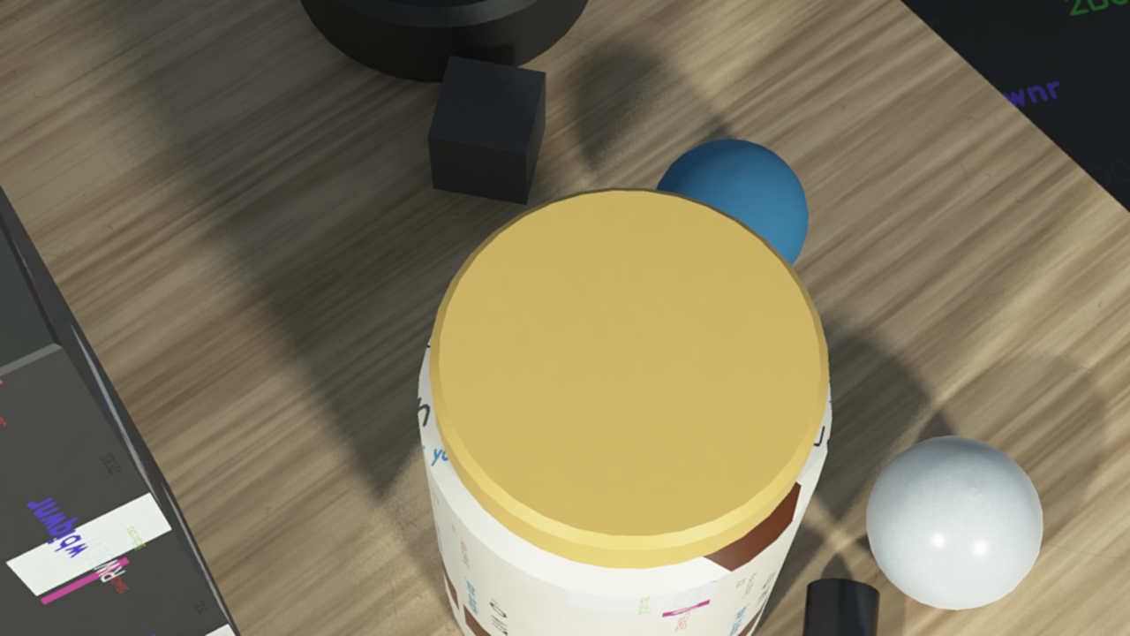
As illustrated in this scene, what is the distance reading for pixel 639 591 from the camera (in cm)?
31.5

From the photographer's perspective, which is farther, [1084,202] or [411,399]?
[1084,202]

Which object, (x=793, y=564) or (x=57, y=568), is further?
(x=793, y=564)

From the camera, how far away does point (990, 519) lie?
1.278 feet

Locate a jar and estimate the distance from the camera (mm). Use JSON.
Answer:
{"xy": [621, 420], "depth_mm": 310}

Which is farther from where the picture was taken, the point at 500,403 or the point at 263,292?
the point at 263,292

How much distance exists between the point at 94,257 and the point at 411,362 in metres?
0.10

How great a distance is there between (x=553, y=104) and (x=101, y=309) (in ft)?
0.47

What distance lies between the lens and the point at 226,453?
439 millimetres

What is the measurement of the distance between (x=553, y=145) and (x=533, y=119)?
0.03 metres

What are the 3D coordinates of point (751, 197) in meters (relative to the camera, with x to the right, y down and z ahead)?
(0.048, -0.031, 0.428)

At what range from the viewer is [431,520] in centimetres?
43.1

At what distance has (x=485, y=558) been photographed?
32.8cm

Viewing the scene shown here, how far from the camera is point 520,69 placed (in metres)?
0.46

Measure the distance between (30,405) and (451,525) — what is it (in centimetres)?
10.9

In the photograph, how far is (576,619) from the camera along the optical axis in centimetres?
33.3

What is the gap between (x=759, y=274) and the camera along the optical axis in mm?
324

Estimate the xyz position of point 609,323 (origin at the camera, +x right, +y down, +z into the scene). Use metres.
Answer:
(0.009, 0.001, 0.319)
